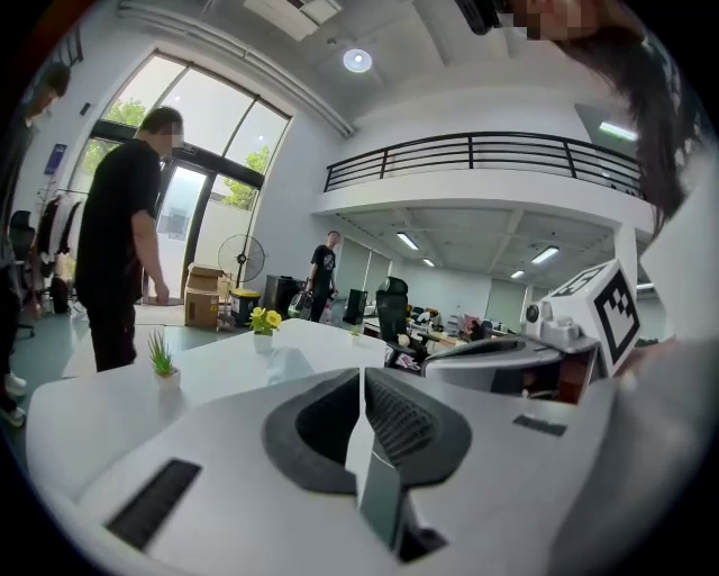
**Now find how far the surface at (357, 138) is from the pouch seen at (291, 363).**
Between the pouch seen at (291, 363) and the surface at (357, 138), the distance is 4.73 metres.

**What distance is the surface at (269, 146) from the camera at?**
The range from the camera to the surface at (269, 146) is 2.69 metres.

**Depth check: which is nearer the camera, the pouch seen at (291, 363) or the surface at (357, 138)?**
Of the two, the pouch seen at (291, 363) and the surface at (357, 138), the one nearest the camera is the pouch seen at (291, 363).

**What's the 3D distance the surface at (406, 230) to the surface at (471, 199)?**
The surface at (471, 199) lies at a distance from the surface at (406, 230) of about 2.09 metres.

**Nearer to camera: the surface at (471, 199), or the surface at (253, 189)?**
Comparing the surface at (471, 199) and the surface at (253, 189), the smaller distance from the camera belongs to the surface at (471, 199).

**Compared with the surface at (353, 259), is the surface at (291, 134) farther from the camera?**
no

